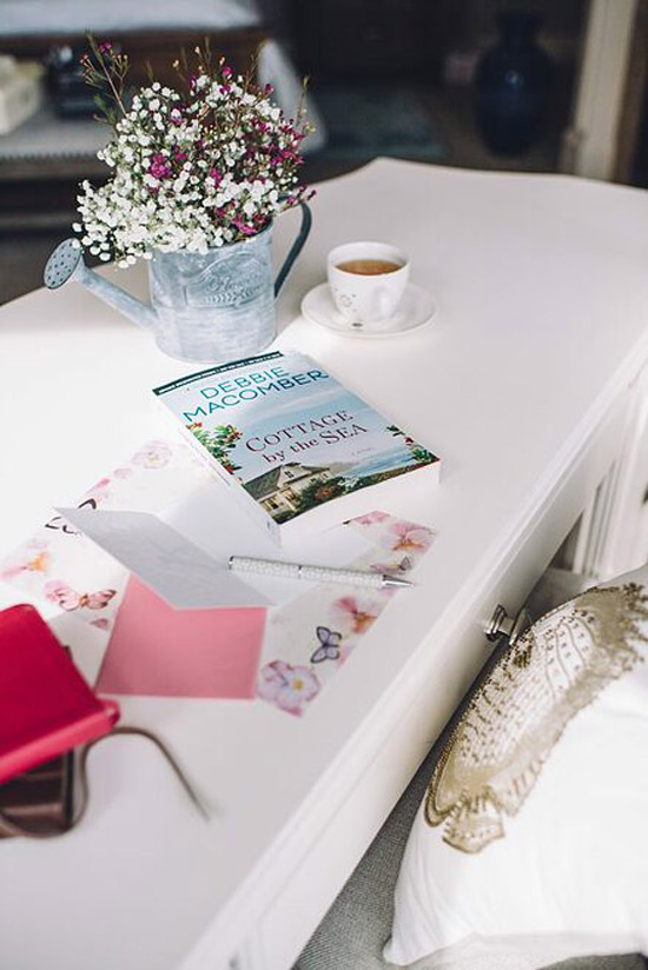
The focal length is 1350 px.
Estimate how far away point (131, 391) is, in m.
1.099
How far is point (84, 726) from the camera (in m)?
0.776
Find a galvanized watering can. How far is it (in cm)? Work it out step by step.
Pixel: (197, 294)
Endpoints: (46, 285), (275, 297)
Apparent size = √((275 − 46)² + (297 − 285)²) = 229 px
Real size ≈ 18.7 cm
Distance = focal length × real size ÷ apparent size = 1350 × 18.7 ÷ 229 = 110.2 cm
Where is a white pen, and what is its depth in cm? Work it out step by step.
Pixel: (317, 572)
Endpoints: (227, 563), (411, 584)
Apparent size = √((411 − 227)² + (584 − 563)²) = 185 px
Real size ≈ 12.3 cm
Distance = focal length × real size ÷ apparent size = 1350 × 12.3 ÷ 185 = 89.8 cm
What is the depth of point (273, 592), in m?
0.891
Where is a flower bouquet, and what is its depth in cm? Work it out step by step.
Pixel: (191, 204)
Endpoints: (179, 60), (205, 361)
Apparent size = √((205 − 179)² + (361 − 60)²) = 302 px
Real size ≈ 23.7 cm
Distance = focal length × real size ÷ apparent size = 1350 × 23.7 ÷ 302 = 105.9 cm
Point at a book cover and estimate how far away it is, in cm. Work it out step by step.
Pixel: (290, 436)
Endpoints: (153, 391), (436, 469)
Apparent size = √((436 − 153)² + (469 − 391)²) = 294 px
Real size ≈ 21.9 cm
Distance = focal length × real size ÷ apparent size = 1350 × 21.9 ÷ 294 = 100.6 cm
